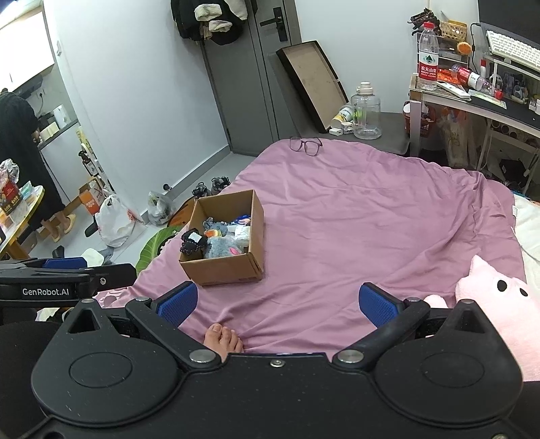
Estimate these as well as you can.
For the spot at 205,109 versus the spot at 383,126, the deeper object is the spot at 205,109.
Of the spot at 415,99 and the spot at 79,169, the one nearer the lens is the spot at 415,99.
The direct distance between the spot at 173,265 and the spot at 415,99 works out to 84.3 cm.
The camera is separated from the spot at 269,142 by 173.6 cm.
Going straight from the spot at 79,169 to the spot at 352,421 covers 273.0 cm.
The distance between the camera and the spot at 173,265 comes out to 59.4 cm.
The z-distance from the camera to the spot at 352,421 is 3.6 cm.
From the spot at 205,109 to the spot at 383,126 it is 127.8 cm.
